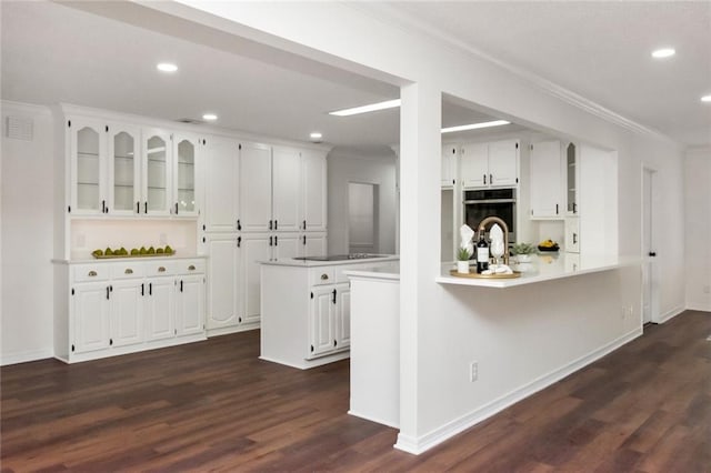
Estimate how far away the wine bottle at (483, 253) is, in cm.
337.3
